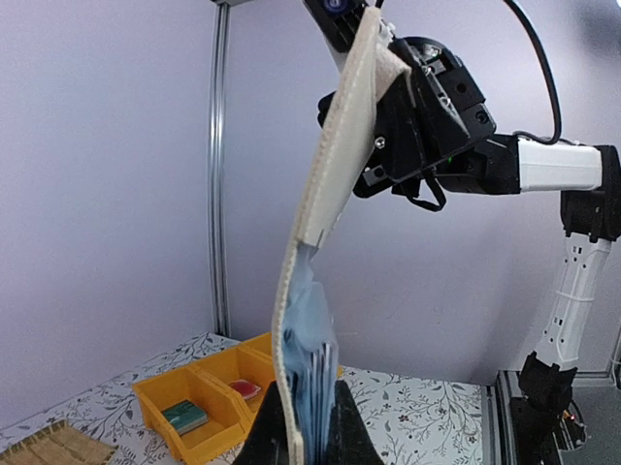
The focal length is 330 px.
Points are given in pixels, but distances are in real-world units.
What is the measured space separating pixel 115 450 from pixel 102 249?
379 millimetres

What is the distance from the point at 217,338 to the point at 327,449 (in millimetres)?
837

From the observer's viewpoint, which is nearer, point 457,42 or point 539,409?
point 539,409

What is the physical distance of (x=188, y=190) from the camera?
784 millimetres

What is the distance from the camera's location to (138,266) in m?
0.65

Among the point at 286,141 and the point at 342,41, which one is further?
the point at 286,141

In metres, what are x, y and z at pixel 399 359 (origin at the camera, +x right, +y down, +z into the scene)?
(0.213, 0.307, 0.708)

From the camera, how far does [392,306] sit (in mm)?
703

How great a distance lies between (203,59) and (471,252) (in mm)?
804

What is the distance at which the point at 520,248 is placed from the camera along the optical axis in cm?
57.3

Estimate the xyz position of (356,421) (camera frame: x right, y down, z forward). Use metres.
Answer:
(0.011, 0.044, 0.066)

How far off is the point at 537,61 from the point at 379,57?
0.66m

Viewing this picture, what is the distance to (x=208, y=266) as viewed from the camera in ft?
2.85

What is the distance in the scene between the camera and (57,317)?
18.53 inches

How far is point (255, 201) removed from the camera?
82.1cm

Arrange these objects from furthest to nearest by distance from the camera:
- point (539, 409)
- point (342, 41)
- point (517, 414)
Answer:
point (517, 414) > point (539, 409) > point (342, 41)

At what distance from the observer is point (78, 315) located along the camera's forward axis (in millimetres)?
512
